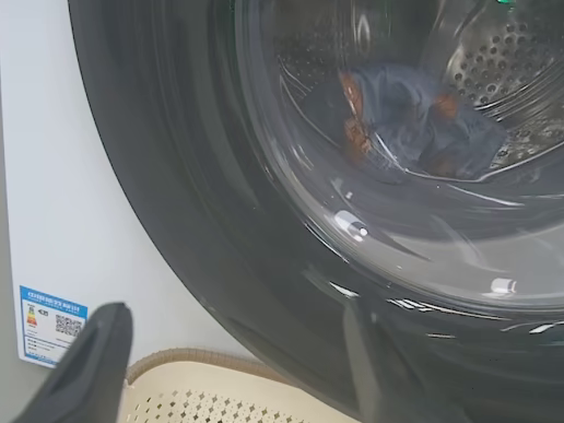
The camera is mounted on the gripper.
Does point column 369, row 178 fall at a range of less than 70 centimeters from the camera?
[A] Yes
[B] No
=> A
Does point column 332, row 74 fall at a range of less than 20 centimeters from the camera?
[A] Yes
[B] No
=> B
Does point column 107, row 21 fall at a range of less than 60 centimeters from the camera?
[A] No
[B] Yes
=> B
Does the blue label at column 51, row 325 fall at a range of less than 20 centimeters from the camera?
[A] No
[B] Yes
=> A
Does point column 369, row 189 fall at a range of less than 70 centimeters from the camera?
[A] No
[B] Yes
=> B
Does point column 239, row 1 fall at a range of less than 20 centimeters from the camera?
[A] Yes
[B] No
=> B
